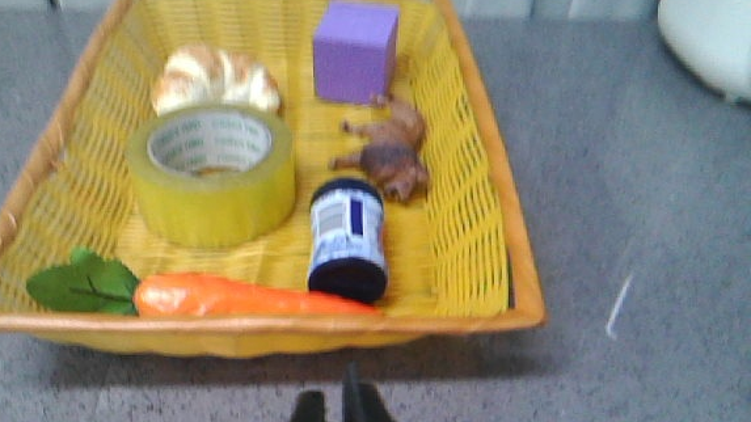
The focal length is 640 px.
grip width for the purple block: 66mm
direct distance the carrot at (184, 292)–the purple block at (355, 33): 272mm
